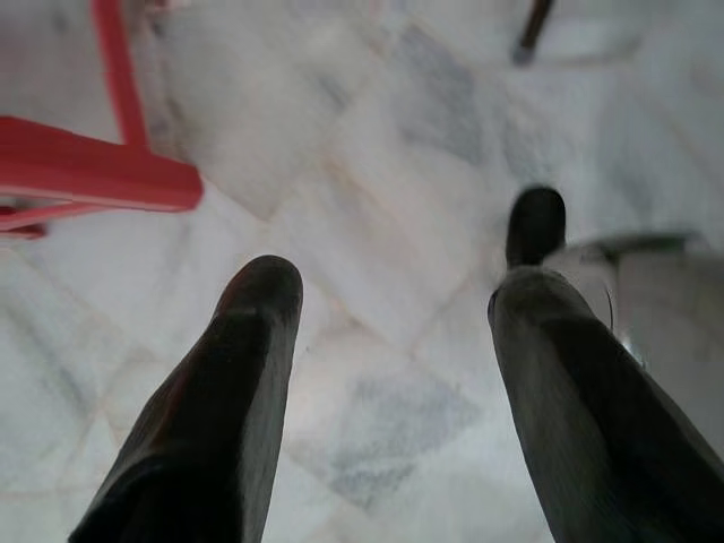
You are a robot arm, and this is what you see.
Prompt: How far from the camera would you say point <356, 61> is?
Response: That's 62.1 centimeters.

Prompt: Can you tell how far point <430, 98> is from the camera?
Response: 61.2 centimeters, roughly.

Prompt: Need depth of point <436, 158> from the camera.
Response: Its depth is about 62.2 centimeters.

Prompt: In this picture, how far from the camera is point <485, 214>?
Response: Its depth is about 62.1 centimeters.

Prompt: What distance separates point <533, 221> from the camera?
Response: Maybe 59.6 centimeters.

